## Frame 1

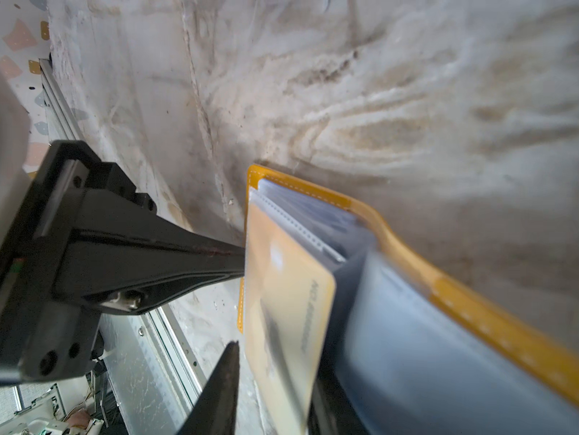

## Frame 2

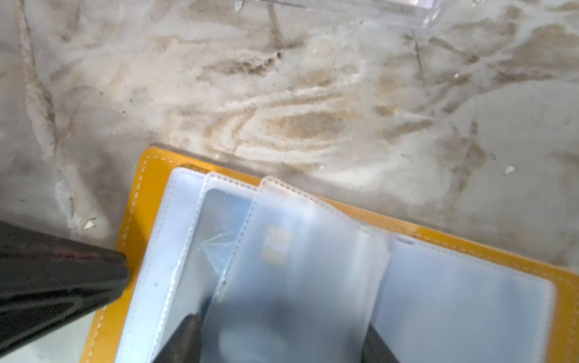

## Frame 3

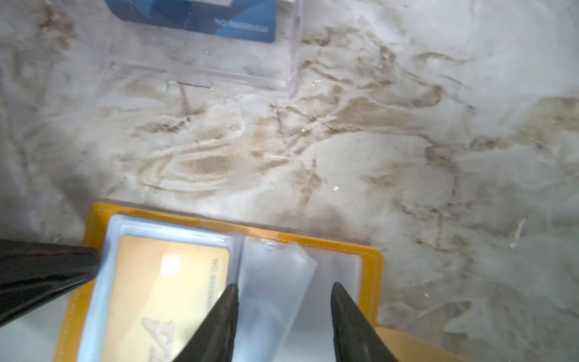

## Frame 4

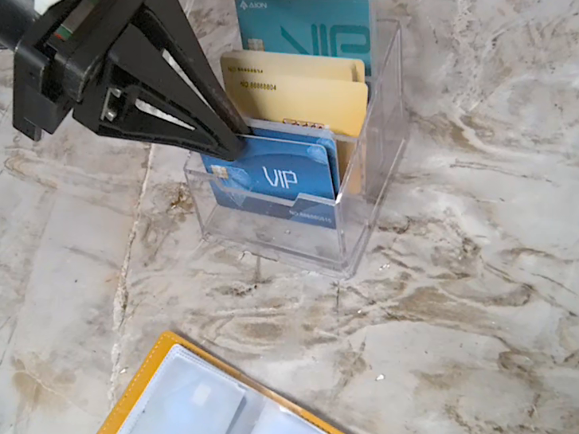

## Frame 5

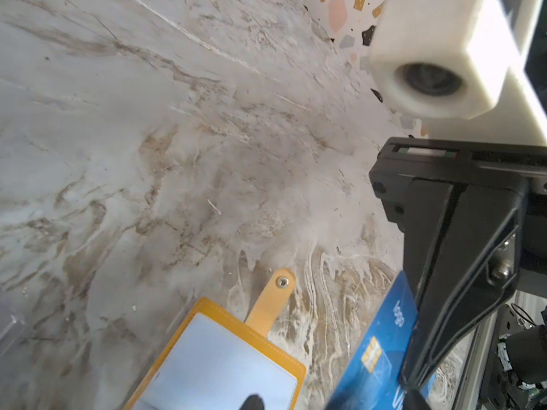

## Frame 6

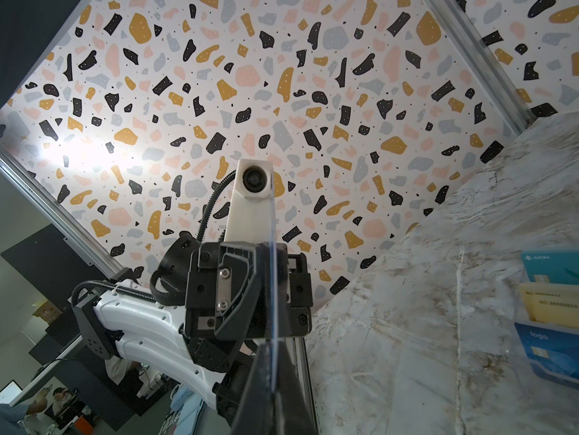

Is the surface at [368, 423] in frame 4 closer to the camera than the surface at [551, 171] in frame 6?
yes
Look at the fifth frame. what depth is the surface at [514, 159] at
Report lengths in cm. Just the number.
12.6
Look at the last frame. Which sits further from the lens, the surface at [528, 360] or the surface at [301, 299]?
surface at [528, 360]
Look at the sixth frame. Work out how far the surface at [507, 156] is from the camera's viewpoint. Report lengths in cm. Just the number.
55.4
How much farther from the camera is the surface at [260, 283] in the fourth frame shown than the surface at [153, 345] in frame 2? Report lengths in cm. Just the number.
21.2
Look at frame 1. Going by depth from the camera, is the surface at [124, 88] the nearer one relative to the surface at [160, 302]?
no
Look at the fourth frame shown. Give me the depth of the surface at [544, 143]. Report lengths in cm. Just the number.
30.0
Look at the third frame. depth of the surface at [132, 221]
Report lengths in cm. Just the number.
10.1
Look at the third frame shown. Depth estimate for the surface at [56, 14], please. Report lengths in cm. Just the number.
11.4
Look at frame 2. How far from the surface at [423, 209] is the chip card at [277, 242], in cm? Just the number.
5.4
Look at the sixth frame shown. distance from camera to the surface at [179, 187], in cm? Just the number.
64.9
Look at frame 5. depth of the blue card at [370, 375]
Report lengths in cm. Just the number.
11.2
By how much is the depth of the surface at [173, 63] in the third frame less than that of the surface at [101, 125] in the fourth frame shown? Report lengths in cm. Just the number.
18.4
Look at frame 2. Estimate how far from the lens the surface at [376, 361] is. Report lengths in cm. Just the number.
7.7
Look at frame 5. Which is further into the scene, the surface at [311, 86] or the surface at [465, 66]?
surface at [311, 86]
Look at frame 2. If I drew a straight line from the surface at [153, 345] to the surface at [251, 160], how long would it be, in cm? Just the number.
6.6
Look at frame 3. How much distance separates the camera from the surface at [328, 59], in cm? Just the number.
11.9
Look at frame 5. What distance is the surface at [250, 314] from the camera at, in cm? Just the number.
27.7
